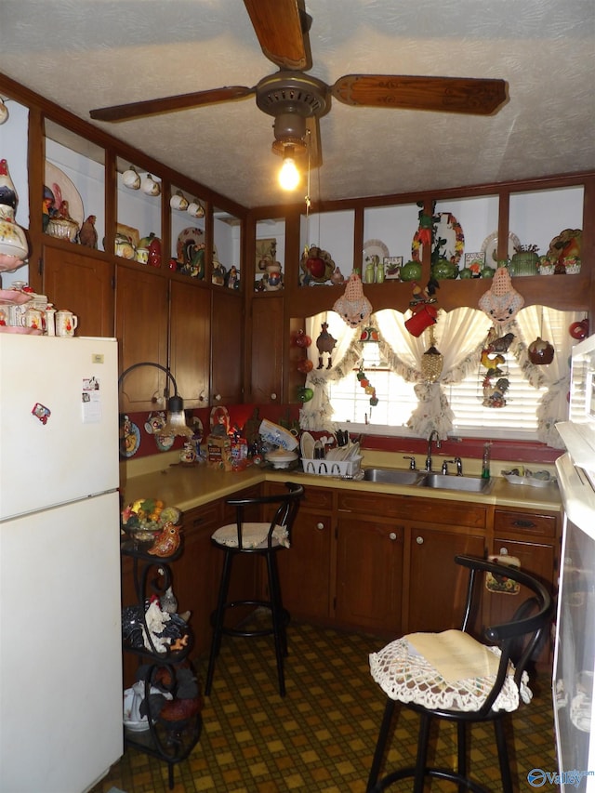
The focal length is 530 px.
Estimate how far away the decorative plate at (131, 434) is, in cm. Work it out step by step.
Opposite edges: (127, 415), (127, 458)
Physical size ≈ 26.2 cm
Apparent size = 458 - 415 = 43 px
Distance = focal length · physical size / apparent size = 530 · 26.2 / 43 = 322.9 cm
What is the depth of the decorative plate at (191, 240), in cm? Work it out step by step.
Opposite edges: (189, 226), (189, 260)
Physical size ≈ 22.6 cm
Apparent size = 260 - 226 = 34 px
Distance = focal length · physical size / apparent size = 530 · 22.6 / 34 = 352.3 cm
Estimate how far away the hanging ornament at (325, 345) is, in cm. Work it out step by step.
Opposite edges: (327, 323), (318, 369)
Physical size ≈ 33.5 cm
Apparent size = √((327 - 318)² + (369 - 323)²) = 47 px
Distance = focal length · physical size / apparent size = 530 · 33.5 / 47 = 377.8 cm
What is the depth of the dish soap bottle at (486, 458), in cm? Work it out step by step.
Opposite edges: (486, 441), (486, 480)
Physical size ≈ 24.8 cm
Apparent size = 480 - 441 = 39 px
Distance = focal length · physical size / apparent size = 530 · 24.8 / 39 = 337.0 cm
